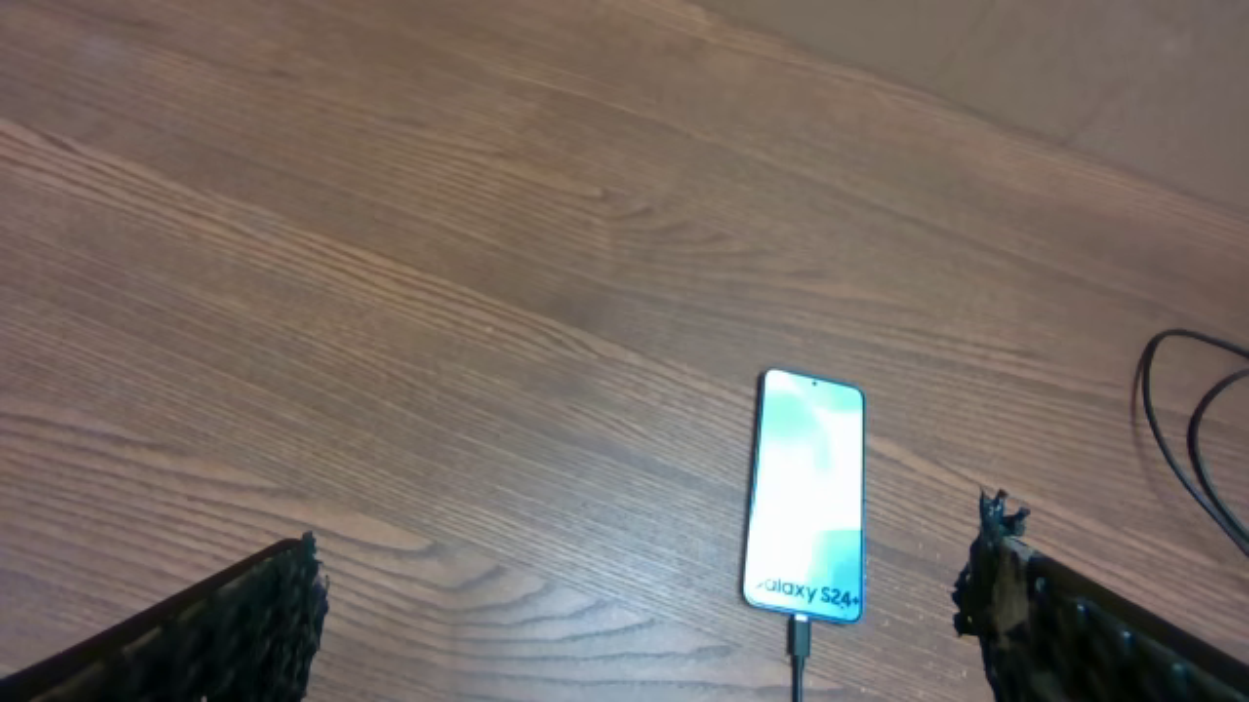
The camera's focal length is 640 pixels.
### How long is the phone at its longest point? Round it. Use a full sentence.
Taking its longest dimension, the phone measures about 0.16 meters.

### Would the phone make it through a 0.05 meters-wide passage? Return a boolean.
false

### Work out how far the phone is from the camera's viewpoint. Round it. Use a full sentence.
The phone appears at a camera distance of 0.40 meters.

